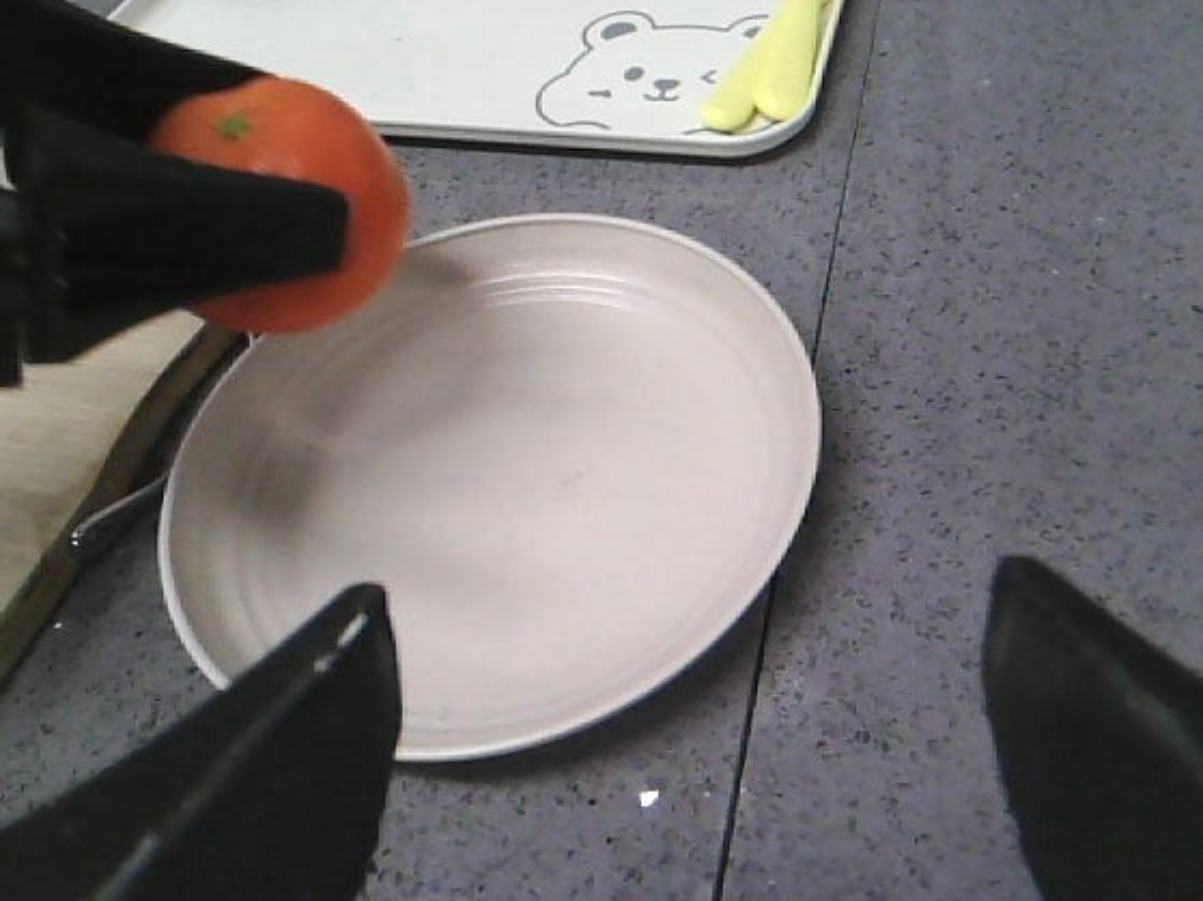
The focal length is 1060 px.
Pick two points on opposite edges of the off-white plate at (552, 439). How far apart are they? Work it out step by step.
True span ≈ 19.1 cm
Edge pixels: (203, 670), (785, 314)
Span in pixels = sqrt((785 - 203)^2 + (670 - 314)^2) = 682 px
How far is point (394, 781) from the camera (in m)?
0.108
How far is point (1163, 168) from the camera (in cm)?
40.0
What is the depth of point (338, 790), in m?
0.094
